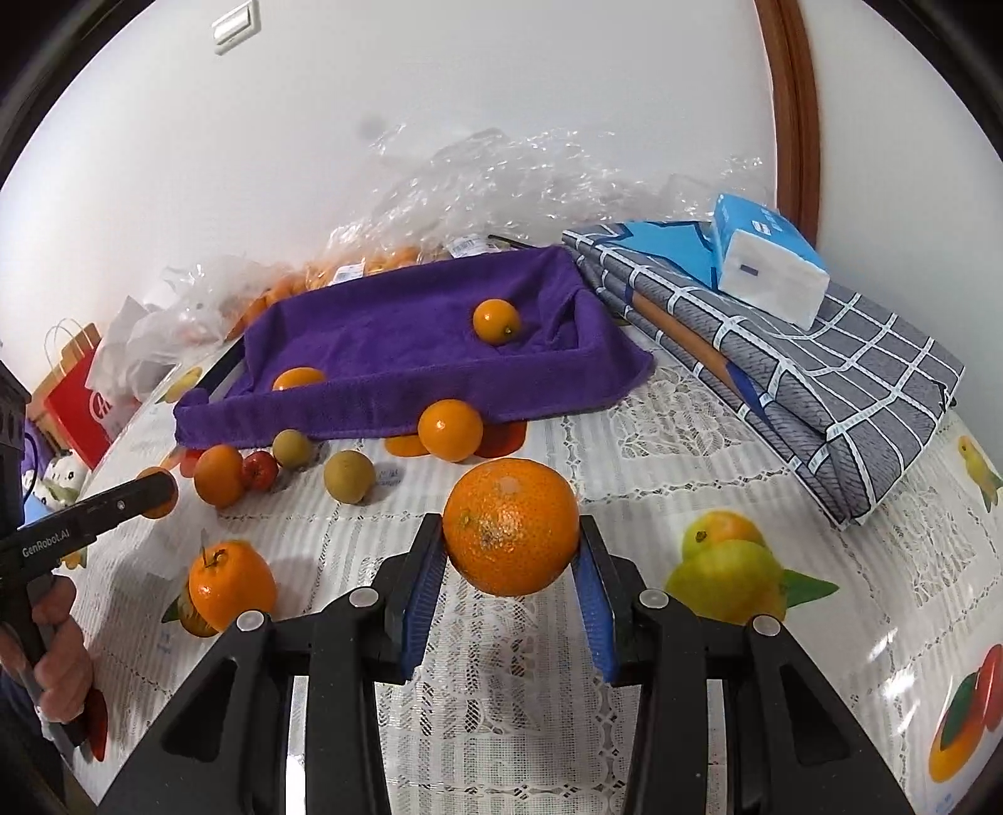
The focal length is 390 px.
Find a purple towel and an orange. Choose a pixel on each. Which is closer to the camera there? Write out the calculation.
Purple towel: at (395, 343), depth ≈ 30.3 cm
Orange: at (509, 516), depth ≈ 9.8 cm
Compare the depths: 9.8 < 30.3
Answer: orange
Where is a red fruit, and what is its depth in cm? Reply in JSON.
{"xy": [259, 474], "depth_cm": 19.2}
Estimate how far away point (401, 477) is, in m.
0.20
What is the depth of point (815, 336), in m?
0.22
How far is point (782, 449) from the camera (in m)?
0.16
